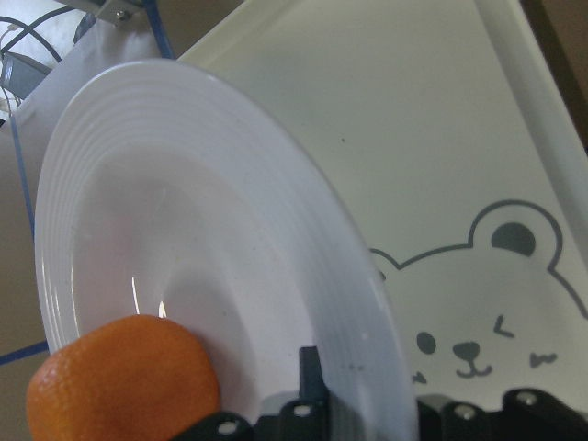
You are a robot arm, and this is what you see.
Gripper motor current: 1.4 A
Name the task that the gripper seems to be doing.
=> Handling a white plate
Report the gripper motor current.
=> The gripper motor current is 1.4 A.
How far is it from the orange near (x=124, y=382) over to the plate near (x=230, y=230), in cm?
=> About 6.8 cm apart.
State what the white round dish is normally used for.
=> It is normally used for holding or serving food.
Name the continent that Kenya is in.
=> Africa
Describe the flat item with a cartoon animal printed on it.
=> It is a pale tray with raised edges and a winking bear face drawn on it.
